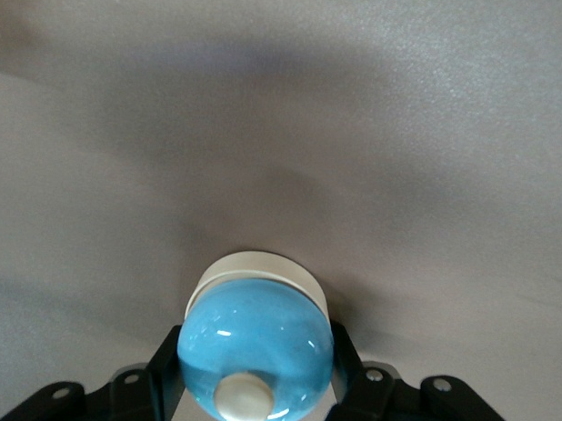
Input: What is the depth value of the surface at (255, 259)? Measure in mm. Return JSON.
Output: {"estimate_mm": 134}
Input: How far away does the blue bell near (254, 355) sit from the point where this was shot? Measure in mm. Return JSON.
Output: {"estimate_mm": 112}
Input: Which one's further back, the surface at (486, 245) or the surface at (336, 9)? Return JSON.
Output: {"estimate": "surface at (486, 245)"}
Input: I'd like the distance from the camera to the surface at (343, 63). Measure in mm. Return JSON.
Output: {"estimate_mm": 112}
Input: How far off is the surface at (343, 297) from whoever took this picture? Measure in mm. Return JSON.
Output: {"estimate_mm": 142}
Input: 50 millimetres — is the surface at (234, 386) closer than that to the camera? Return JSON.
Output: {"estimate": false}
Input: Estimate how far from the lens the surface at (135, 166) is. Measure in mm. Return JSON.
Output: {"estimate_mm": 131}
